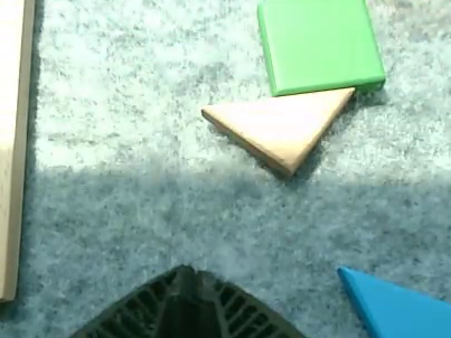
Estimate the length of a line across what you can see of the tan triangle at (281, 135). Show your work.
Physical size ≈ 2.5 cm
Edges: (277, 97), (287, 176)
Size in pixels = √((287 - 277)² + (176 - 97)²) = 80 px
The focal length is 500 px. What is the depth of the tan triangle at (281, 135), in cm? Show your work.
Depth = focal length × physical size / size in pixels = 500 × 2.5 / 80 = 15.6 cm
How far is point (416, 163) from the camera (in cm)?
15.9
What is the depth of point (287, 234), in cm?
15.4
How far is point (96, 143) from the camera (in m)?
0.165
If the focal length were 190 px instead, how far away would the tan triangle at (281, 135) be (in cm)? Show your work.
Depth = focal length × physical size / size in pixels = 190 × 2.5 / 80 = 5.9 cm
